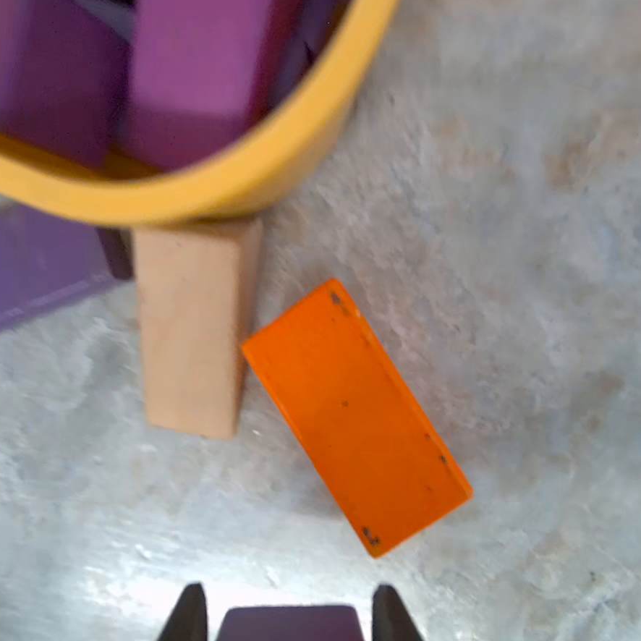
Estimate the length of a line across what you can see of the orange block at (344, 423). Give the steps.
Real size ≈ 2.6 cm
Endpoints: (305, 449), (406, 385)
Size in the image = √((406 - 305)² + (449 - 385)²) = 120 px
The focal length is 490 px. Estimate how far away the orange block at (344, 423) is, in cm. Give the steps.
Depth = focal length · real size / size in the image = 490 · 2.6 / 120 = 10.6 cm
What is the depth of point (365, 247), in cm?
13.7
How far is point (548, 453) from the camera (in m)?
0.134
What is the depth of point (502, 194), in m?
0.132
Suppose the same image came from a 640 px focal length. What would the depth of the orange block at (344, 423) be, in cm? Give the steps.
Depth = focal length · real size / size in the image = 640 · 2.6 / 120 = 13.9 cm
